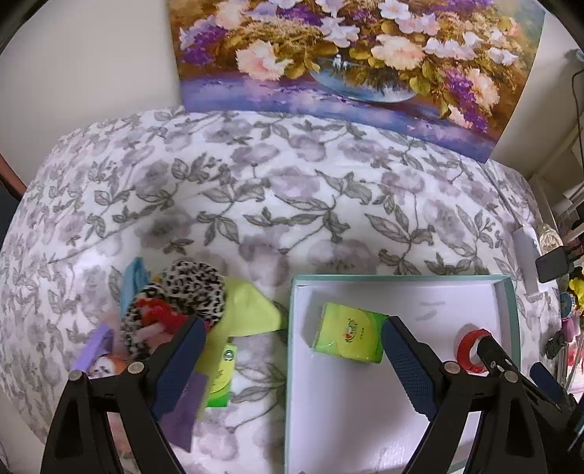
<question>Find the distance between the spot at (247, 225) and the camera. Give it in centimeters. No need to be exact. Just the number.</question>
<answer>26</answer>
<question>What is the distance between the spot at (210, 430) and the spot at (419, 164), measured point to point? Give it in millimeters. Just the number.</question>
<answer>437</answer>
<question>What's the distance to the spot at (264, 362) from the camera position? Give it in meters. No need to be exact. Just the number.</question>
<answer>0.20</answer>
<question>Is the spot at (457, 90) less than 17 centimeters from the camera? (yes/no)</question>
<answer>no</answer>
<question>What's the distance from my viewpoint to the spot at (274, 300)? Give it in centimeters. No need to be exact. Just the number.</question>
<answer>22</answer>
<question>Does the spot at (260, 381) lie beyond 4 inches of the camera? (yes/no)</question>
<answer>yes</answer>
